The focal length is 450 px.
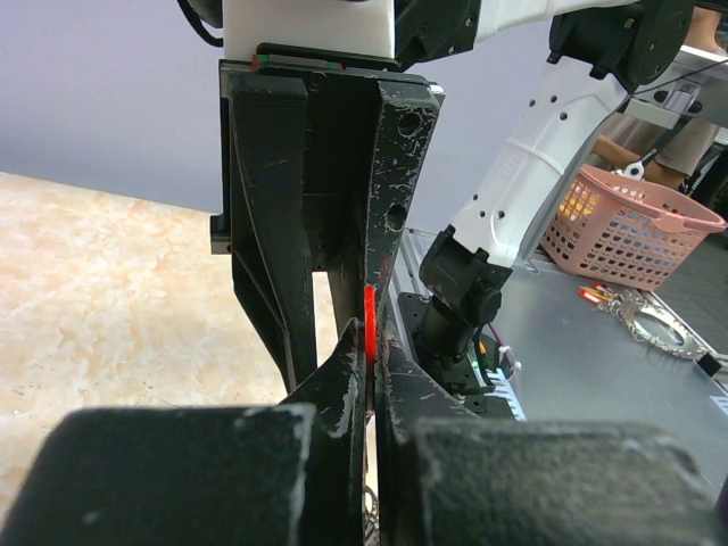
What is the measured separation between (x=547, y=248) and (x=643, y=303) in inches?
7.71

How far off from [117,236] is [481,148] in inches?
21.93

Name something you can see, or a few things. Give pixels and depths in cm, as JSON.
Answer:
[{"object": "pink basket", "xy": [631, 222], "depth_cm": 76.0}]

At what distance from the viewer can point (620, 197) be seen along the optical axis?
0.729 meters

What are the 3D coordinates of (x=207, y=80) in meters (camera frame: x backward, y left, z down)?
(-0.623, 0.229, -0.273)

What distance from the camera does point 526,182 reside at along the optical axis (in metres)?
0.412

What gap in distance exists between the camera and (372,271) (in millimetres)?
161

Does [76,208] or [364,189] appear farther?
[76,208]

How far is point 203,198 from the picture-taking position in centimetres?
72.2

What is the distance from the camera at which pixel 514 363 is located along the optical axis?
0.558m

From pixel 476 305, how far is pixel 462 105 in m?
0.384

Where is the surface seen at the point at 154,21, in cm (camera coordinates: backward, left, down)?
(-58.1, 28.5, -33.4)

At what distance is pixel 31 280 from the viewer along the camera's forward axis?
452 mm

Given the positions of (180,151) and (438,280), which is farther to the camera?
(180,151)

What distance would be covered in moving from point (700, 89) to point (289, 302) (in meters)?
0.960

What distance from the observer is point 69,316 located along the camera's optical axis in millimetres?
429

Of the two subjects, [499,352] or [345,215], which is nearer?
[345,215]

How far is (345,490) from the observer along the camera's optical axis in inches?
2.16
